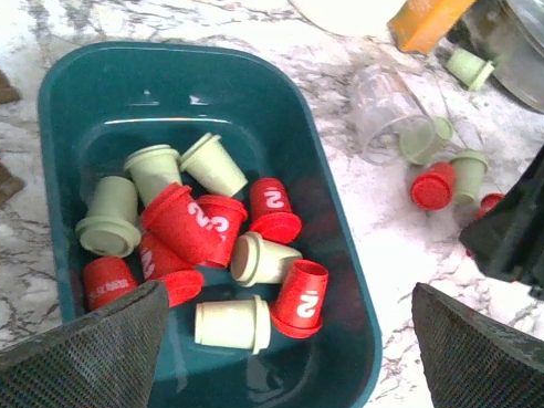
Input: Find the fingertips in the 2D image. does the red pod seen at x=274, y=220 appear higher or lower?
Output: In the 2D image, the red pod seen at x=274, y=220 appears higher than the fingertips.
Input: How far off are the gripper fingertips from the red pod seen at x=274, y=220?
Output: About 144 millimetres from the red pod seen at x=274, y=220.
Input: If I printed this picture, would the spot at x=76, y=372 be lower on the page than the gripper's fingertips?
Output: Yes.
